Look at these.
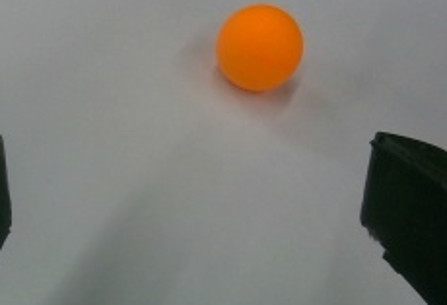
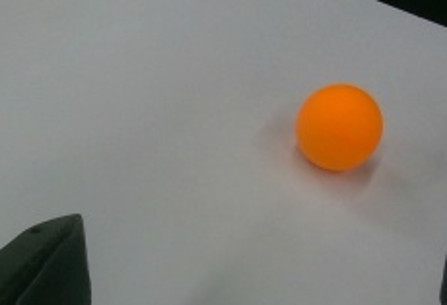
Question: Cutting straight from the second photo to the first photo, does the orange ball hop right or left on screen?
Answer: left

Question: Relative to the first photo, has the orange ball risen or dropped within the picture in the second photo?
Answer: dropped

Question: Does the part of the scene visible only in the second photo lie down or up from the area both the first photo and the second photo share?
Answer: up

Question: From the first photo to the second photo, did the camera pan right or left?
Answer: left

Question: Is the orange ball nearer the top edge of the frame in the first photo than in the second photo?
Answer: yes

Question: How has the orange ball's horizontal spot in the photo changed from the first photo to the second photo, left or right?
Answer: right

